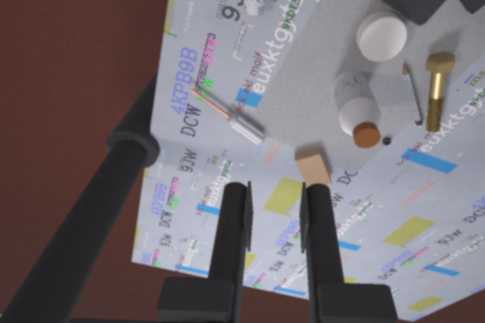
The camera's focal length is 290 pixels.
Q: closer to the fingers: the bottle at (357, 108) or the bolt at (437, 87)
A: The bottle
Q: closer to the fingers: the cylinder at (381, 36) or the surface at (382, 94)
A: The cylinder at (381, 36)
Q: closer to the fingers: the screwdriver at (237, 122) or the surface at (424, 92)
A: The screwdriver at (237, 122)
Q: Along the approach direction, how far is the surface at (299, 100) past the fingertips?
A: Around 299 millimeters
